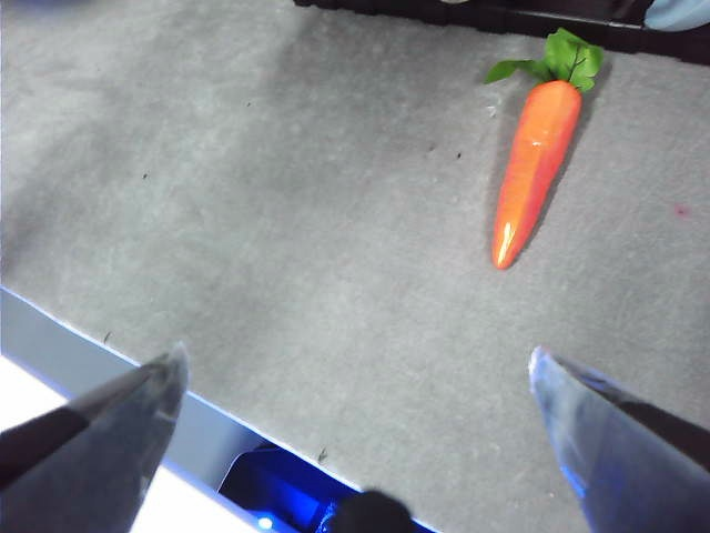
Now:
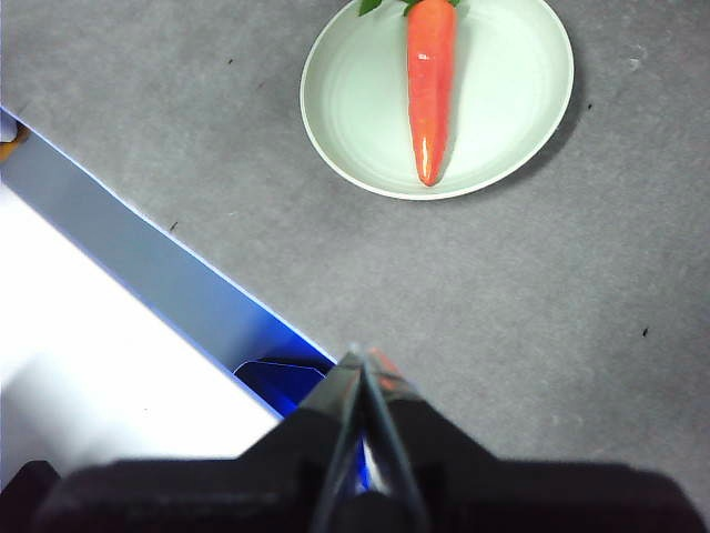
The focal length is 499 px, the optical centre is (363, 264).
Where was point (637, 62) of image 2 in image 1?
[491, 112]
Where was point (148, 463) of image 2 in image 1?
on the gripper
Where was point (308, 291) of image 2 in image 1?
[234, 373]
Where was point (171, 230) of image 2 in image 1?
[105, 341]
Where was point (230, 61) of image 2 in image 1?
[145, 177]
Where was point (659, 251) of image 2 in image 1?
[537, 274]
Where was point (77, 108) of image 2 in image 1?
[14, 244]
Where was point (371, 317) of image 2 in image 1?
[293, 386]
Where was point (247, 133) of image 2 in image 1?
[166, 238]
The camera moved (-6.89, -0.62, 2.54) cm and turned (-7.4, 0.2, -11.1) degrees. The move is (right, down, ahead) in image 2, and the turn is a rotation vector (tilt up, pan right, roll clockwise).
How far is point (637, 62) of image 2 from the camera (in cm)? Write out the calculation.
Same point in image 1: (491, 112)
Lens distortion: small
Corrected for the turn = (491, 112) rotated by (7.4, -0.2, 11.1) degrees = (529, 68)
Shift in x = 529 - 637 = -108 px
Pixels from centre = 529 - 363 = 166 px
Depth = (focal length * move right - pixels from centre * move ahead) / shift = (499 * (-6.89) - 166 * 2.54) / (-108) = (-3438.11 - 421.64) / (-108) = -3859.75 / (-108) = 35.7 cm
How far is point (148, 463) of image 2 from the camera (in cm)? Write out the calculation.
Same point in image 1: it moves with the camera, so can't triangulate
Estimated depth ~ 5.7 cm
